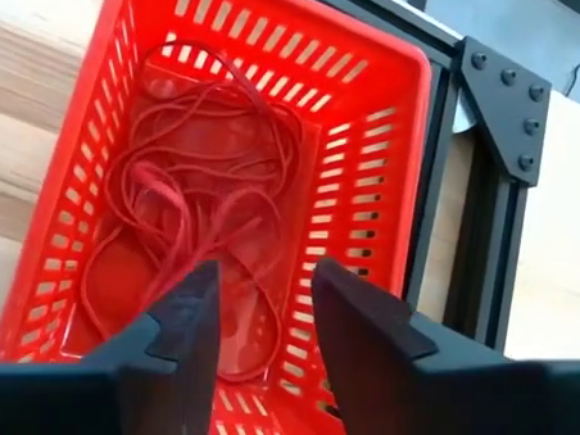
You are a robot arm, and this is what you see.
1. What tool-frame translation puts the tip on the black frame rail at pixel [479, 77]?
11.4 cm to the right, 4.2 cm up and 12.3 cm forward.
2. What tool-frame translation puts the tip on the red basket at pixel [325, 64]?
2.6 cm to the right, 4.9 cm up and 7.7 cm forward.
